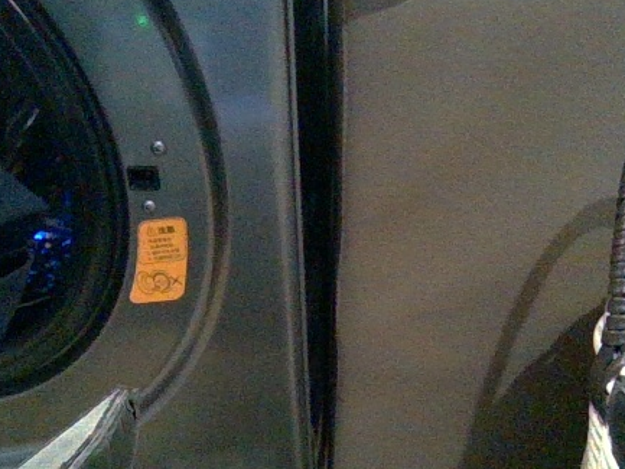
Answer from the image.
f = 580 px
How far are you from the orange sticker? Measure from the fingertips. Tell me briefly.

Estimated at 25.9 centimeters.

